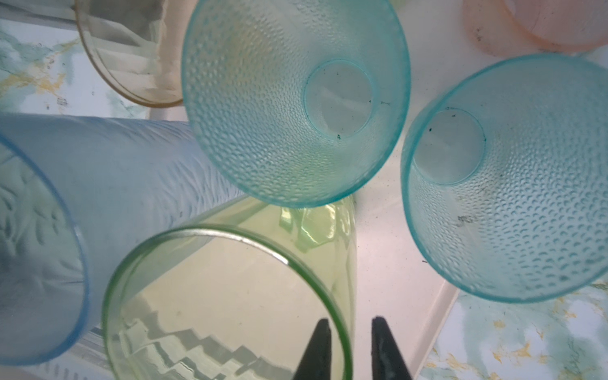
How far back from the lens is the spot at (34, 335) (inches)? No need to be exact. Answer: Estimated at 5 inches.
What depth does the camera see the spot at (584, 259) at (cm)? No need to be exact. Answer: 8 centimeters, roughly.
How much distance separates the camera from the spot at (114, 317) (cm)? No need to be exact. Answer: The depth is 10 centimeters.
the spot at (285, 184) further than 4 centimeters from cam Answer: yes
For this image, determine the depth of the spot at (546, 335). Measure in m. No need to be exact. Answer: Roughly 0.20 meters.
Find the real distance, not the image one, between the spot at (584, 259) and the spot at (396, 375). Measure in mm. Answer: I'd say 81 millimeters.
